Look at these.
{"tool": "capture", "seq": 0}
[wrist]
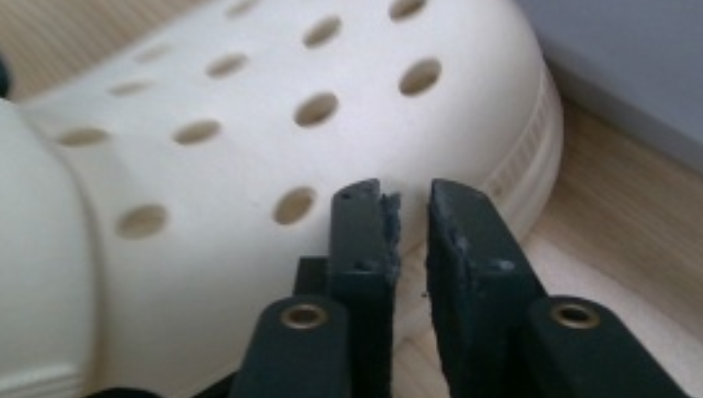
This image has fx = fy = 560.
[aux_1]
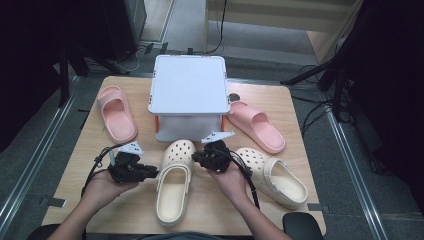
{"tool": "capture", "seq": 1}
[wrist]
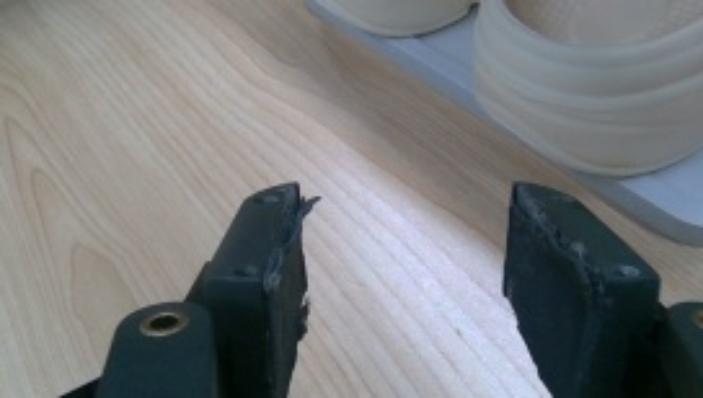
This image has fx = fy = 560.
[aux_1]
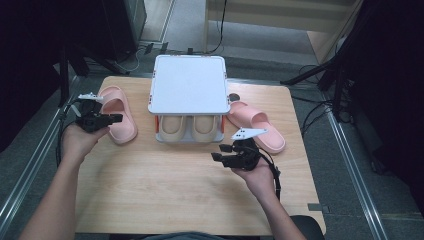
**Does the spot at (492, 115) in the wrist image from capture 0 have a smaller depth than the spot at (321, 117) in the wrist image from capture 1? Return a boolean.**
True

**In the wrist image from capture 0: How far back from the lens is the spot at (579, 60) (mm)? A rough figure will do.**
171 mm

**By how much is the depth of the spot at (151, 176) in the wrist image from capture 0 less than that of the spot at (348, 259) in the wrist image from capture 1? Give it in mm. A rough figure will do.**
111 mm

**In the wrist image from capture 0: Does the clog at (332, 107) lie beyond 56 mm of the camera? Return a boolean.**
True

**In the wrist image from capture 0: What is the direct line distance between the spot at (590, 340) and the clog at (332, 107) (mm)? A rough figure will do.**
72 mm

